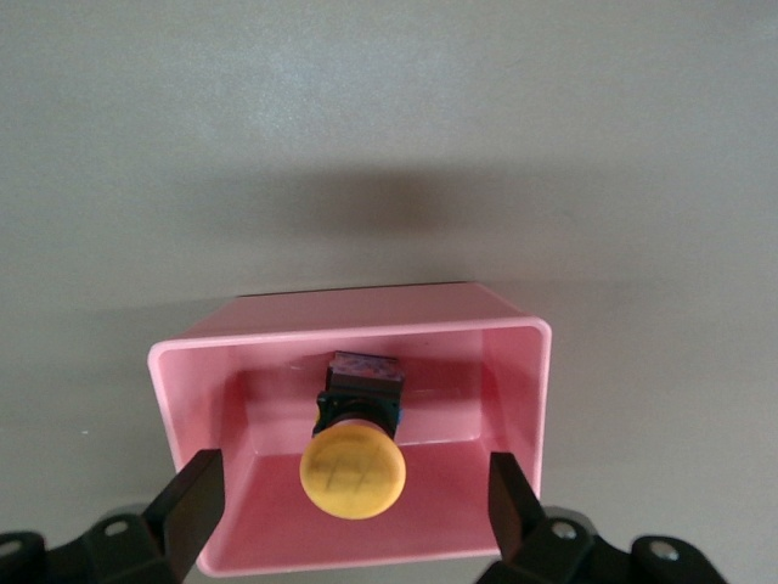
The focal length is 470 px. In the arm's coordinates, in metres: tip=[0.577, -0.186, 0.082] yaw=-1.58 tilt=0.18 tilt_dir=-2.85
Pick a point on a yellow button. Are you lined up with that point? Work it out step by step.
Yellow button: pixel (354, 467)
Spot straight below the gripper: (361, 458)
Offset right in the image ≈ -0.002 m
Offset up in the image ≈ -0.004 m
Image right, in the arm's axes = (cos(yaw), sin(yaw)) = (cos(-1.58), sin(-1.58)) = (-0.009, -1.000)
Image up, in the arm's axes = (-sin(yaw), cos(yaw)) = (1.000, -0.009)
Move = offset right × image right + offset up × image up = -0.002 × (-0.009, -1.000) + (-0.004) × (1.000, -0.009) = (-0.004, 0.002) m
Goal = tip + move = (0.577, -0.186) + (-0.004, 0.002) = (0.573, -0.184) m
Distance to move = √((-0.004)² + 0.002²) = 0.004 m
Lined up (within 0.02 m)? 0.004 < 0.02, so yes
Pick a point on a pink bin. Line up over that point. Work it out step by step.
Pink bin: pixel (531, 389)
Spot straight below the gripper: (361, 458)
Offset right in the image ≈ 0.068 m
Offset up in the image ≈ 0.015 m
Image right, in the arm's axes = (cos(yaw), sin(yaw)) = (cos(-1.58), sin(-1.58)) = (-0.009, -1.000)
Image up, in the arm's axes = (-sin(yaw), cos(yaw)) = (1.000, -0.009)
Move = offset right × image right + offset up × image up = 0.068 × (-0.009, -1.000) + 0.015 × (1.000, -0.009) = (0.014, -0.068) m
Goal = tip + move = (0.577, -0.186) + (0.014, -0.068) = (0.591, -0.254) m
Distance to move = √(0.014² + (-0.068)²) = 0.069 m
Already lined up (within 0.02 m)? 0.069 ≥ 0.02, so no
